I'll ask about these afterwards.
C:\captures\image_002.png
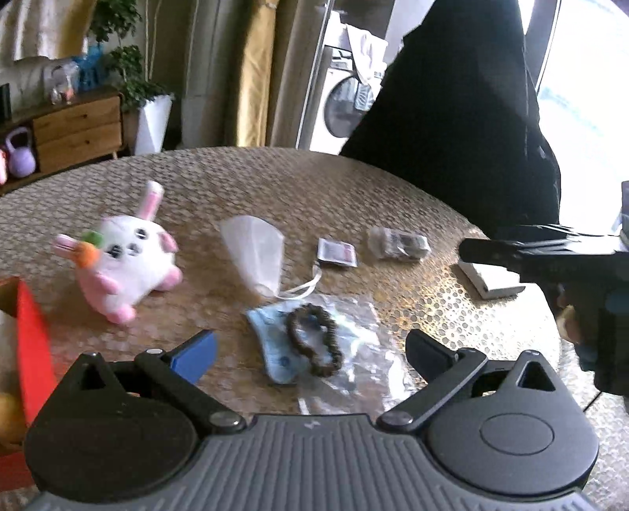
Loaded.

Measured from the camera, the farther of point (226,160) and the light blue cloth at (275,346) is point (226,160).
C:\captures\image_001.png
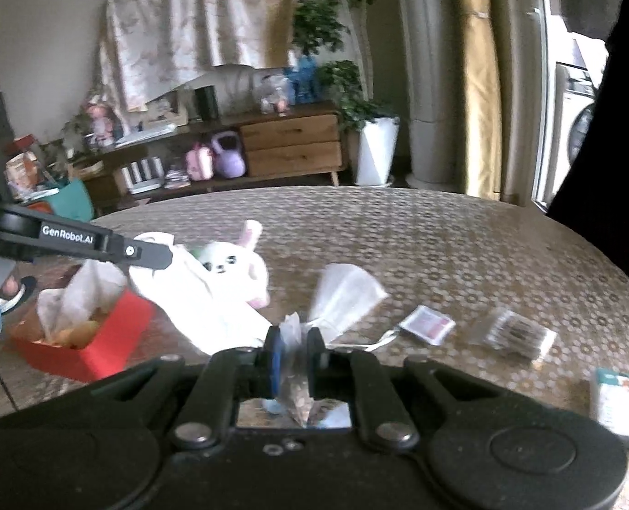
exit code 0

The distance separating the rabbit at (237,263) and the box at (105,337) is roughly 7.5 inches.
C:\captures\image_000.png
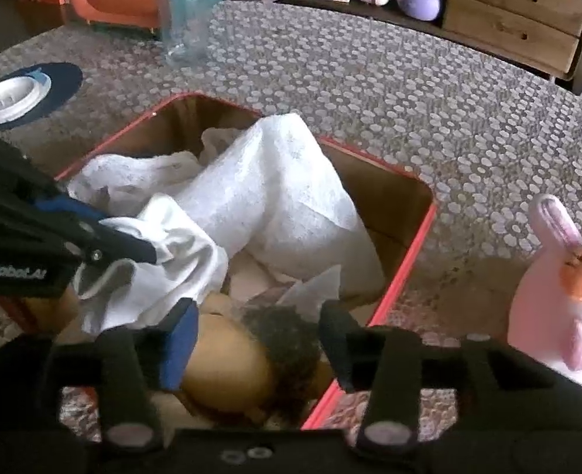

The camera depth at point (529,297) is 8.0 inches.
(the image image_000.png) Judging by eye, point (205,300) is 7.8 inches from the camera.
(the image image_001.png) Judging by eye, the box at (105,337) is 13.6 inches from the camera.
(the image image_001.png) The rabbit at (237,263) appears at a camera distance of 16.2 inches.
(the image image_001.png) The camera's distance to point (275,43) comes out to 63.7 inches.
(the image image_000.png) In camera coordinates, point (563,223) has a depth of 7.1 inches.
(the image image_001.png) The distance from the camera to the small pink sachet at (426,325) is 14.8 inches.
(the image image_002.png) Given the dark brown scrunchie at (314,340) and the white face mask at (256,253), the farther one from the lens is the white face mask.
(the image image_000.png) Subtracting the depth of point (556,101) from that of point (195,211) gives -9.1 inches.
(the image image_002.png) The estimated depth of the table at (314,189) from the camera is 21.3 inches.
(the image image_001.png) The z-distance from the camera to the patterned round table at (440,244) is 20.7 inches.
